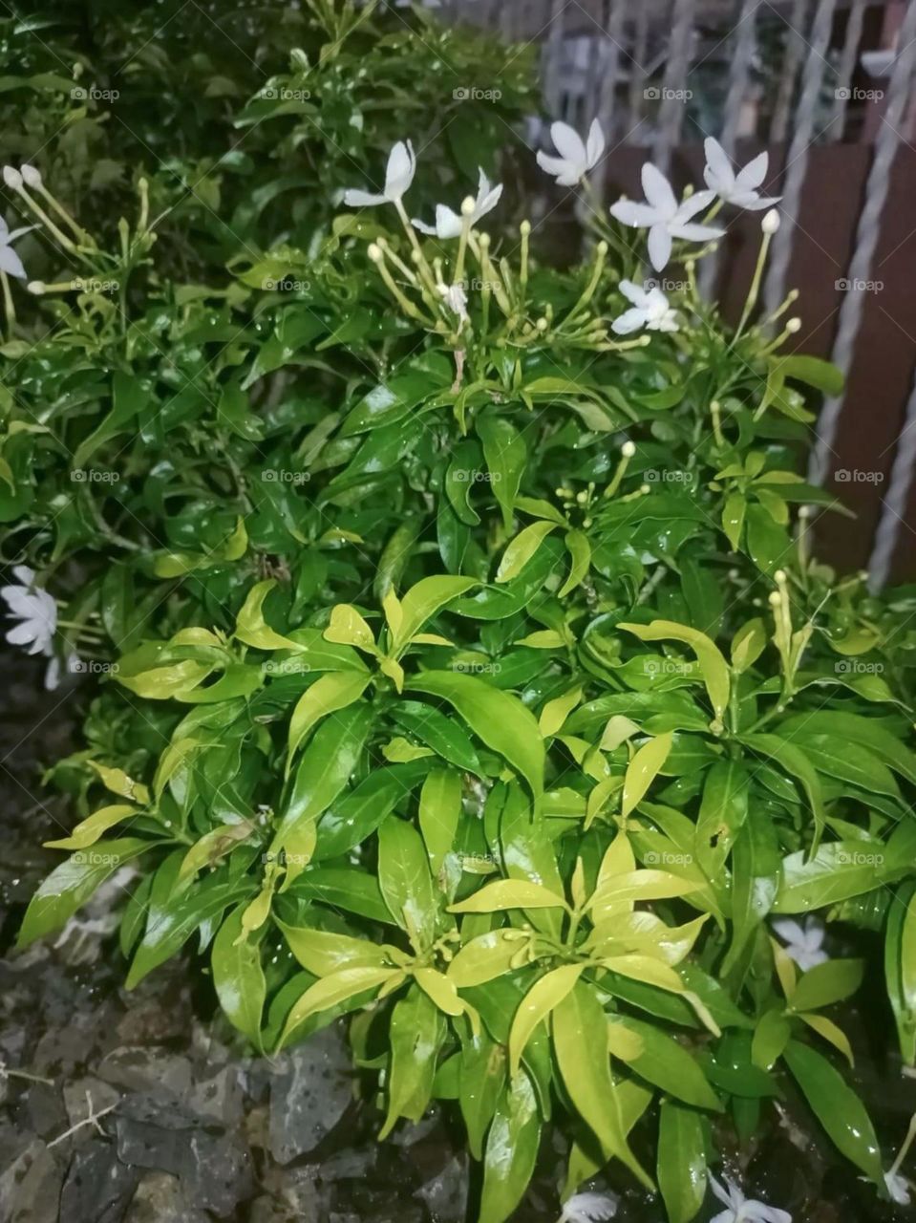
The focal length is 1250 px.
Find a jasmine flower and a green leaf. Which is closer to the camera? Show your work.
Jasmine flower: pixel (666, 215), depth ~ 51.0 cm
Green leaf: pixel (592, 1071), depth ~ 39.6 cm
Compare the depths: 39.6 < 51.0
Closer: green leaf
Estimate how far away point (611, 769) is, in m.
0.467
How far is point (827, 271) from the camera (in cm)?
67.5
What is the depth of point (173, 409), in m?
0.541
